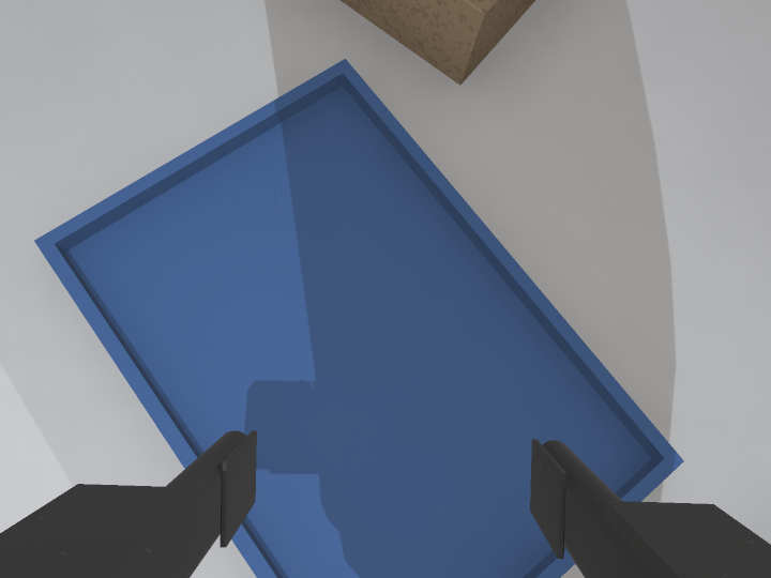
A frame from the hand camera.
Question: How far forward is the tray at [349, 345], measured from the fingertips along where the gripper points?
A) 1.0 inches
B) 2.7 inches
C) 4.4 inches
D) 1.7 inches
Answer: C)

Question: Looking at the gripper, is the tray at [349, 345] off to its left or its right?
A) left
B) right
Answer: A)

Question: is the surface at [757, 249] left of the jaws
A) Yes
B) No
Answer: B)

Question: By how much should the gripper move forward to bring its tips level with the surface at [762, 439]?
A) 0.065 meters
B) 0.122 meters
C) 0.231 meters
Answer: B)

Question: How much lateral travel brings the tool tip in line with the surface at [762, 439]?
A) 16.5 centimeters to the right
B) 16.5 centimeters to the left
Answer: A)

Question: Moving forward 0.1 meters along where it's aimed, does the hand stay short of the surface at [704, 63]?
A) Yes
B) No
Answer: A)

